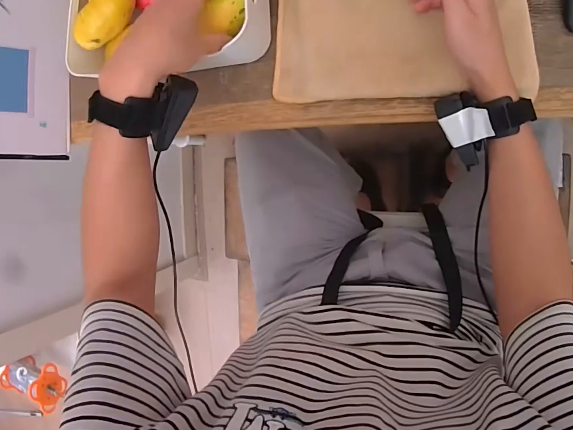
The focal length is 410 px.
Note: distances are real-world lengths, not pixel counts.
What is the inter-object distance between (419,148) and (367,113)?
26.52 inches

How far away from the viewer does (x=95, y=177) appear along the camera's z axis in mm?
325

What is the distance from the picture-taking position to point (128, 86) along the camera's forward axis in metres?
0.30

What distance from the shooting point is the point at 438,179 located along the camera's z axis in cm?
100.9

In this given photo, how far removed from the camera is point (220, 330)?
1289 mm

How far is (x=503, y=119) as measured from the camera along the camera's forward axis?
31.9 centimetres

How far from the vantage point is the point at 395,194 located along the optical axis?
1053 millimetres

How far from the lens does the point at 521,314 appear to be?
333 millimetres

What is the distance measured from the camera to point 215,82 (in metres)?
0.47

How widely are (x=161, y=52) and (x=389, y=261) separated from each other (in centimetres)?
32.6

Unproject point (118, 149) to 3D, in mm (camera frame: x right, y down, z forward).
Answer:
(-138, -51, 310)

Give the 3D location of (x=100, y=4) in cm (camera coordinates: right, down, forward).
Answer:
(-22.0, -24.1, 39.3)

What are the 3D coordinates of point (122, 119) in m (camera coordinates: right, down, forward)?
(-0.133, -0.075, 0.302)

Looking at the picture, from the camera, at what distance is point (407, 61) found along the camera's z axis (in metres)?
0.38
